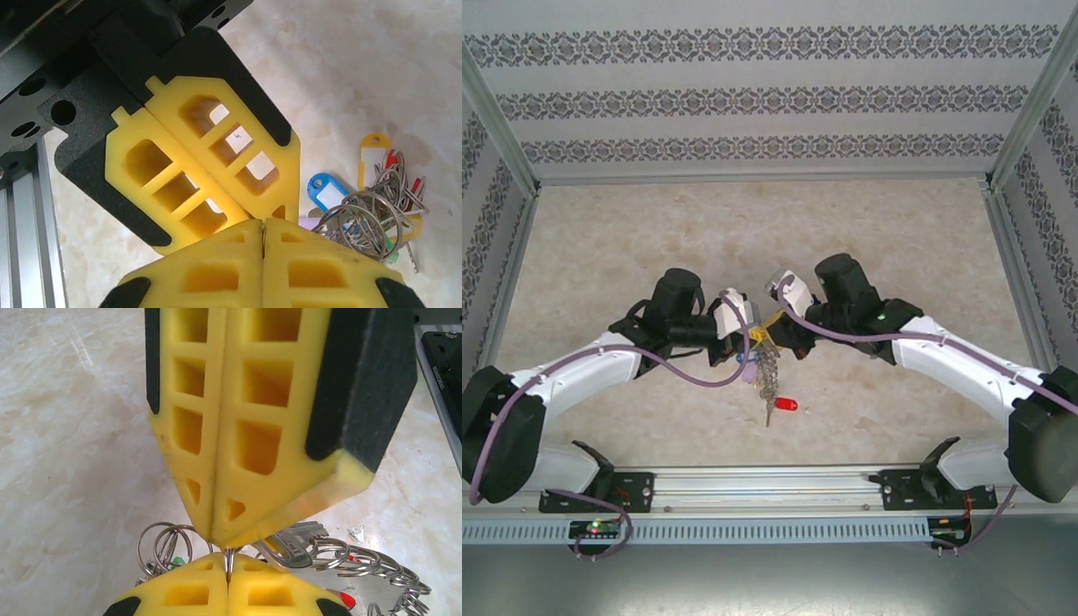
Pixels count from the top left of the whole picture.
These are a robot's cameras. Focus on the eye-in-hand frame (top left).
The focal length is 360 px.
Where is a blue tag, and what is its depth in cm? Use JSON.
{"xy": [323, 190], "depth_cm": 25.4}
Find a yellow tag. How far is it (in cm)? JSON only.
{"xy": [375, 153], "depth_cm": 25.7}
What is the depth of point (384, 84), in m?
0.277
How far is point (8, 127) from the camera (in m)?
0.096
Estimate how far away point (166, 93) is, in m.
0.093
